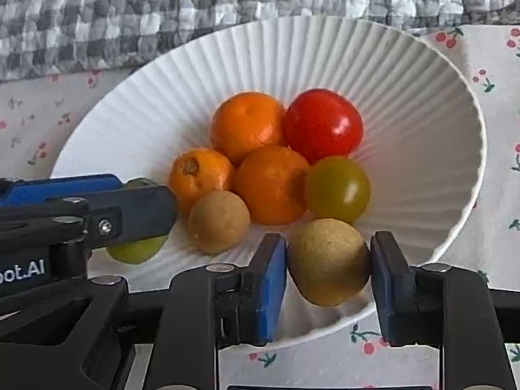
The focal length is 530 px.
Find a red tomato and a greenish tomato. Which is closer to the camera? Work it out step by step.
Red tomato: at (324, 124), depth: about 25.0 cm
Greenish tomato: at (338, 189), depth: about 22.1 cm
Comparison: 22.1 < 25.0
Closer to the camera: greenish tomato
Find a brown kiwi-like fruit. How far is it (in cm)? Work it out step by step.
Pixel: (329, 261)
Opposite edges: (329, 218), (329, 307)
Size in pixels = 307 - 218 = 89 px
Real size: about 2.3 cm
Depth = focal length * real size / size in pixels = 530 * 2.3 / 89 = 13.7 cm
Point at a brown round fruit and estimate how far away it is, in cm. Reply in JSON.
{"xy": [218, 222], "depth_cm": 22.2}
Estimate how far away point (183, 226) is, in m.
0.25
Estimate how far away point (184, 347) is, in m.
0.07
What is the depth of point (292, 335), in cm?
16.7
